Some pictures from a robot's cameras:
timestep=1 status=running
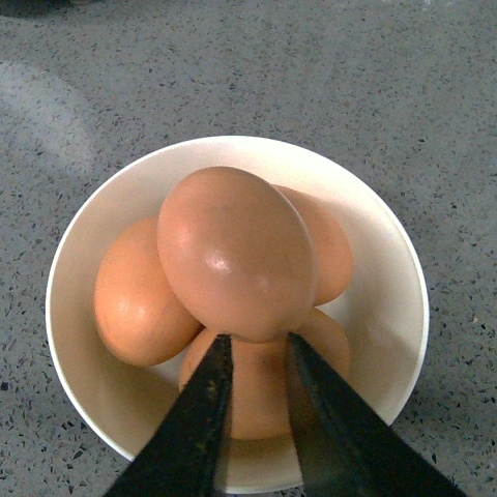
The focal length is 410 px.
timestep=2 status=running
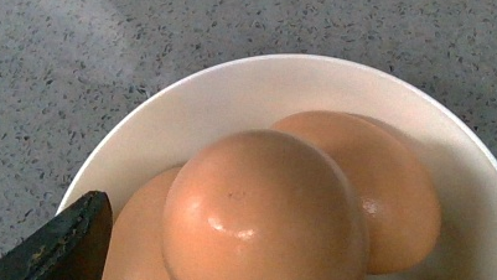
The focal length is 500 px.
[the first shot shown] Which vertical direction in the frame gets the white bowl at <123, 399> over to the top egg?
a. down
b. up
b
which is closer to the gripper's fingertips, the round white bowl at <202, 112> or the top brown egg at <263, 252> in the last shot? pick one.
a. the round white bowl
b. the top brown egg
b
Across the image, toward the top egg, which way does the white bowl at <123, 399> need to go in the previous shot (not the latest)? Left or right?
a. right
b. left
a
